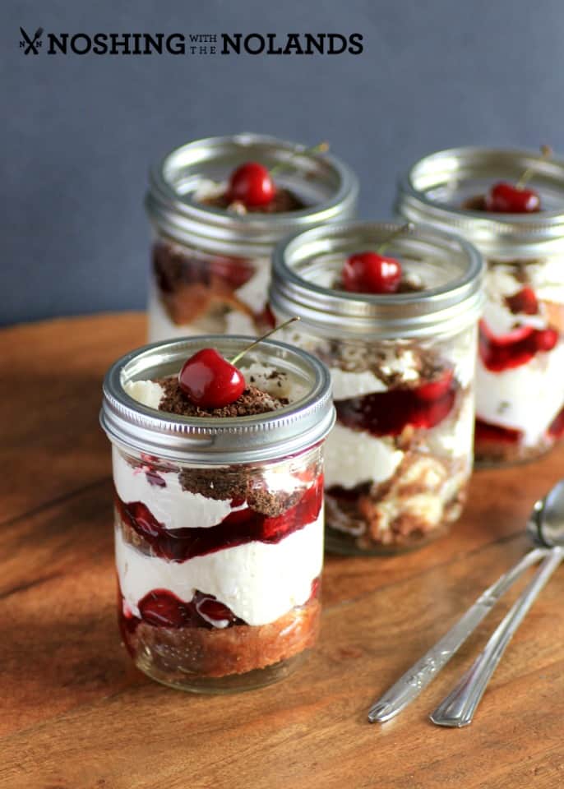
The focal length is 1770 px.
Operator: Which is nearest the camera out of the layered dessert seen at (387, 398) and the glass jar seen at (217, 519)?
Robot: The glass jar
Operator: From the camera, how far is the spot at pixel (544, 237)? Round it.
Robot: 34 in
Operator: If you measured straight from the glass jar seen at (217, 519) to the layered dessert seen at (387, 398) with a ruler, what would you get? Round it.
Robot: 5 in
